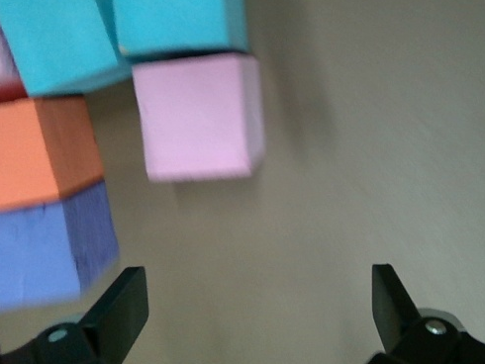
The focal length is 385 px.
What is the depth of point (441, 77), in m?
0.251
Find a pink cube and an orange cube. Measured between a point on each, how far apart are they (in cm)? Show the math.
Pink cube: at (199, 116), depth ≈ 20.9 cm
Orange cube: at (25, 152), depth ≈ 22.0 cm
Difference across the image ≈ 10.6 cm
Depth difference = 22.0 − 20.9 = 1.1 cm
Straight-line distance = √(difference across the image² + depth difference²) = √(10.6² + 1.1²) = 10.7 cm
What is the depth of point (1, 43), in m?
0.212
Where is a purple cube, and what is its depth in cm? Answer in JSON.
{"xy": [35, 253], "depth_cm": 23.0}
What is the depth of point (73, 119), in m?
0.257
